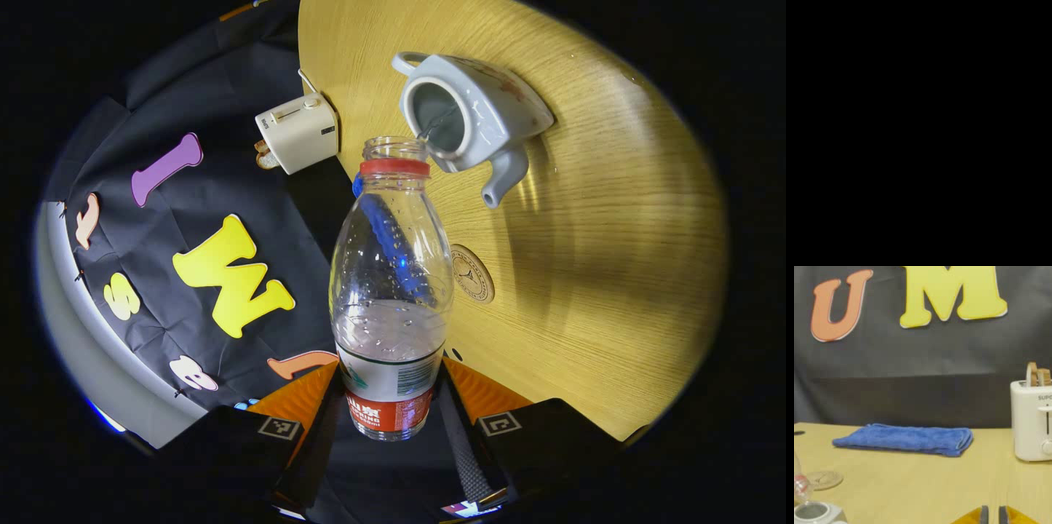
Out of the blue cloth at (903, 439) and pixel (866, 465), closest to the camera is pixel (866, 465).
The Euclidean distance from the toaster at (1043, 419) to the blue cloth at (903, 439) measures 353 millimeters.
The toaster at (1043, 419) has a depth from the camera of 466 millimeters.
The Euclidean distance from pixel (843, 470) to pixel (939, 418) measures 375 millimeters.
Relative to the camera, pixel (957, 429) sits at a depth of 749 millimeters.
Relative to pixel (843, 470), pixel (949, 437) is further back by 122 millimeters.
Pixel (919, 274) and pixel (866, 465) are 693 millimeters apart.
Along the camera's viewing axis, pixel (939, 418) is 830 millimeters out.
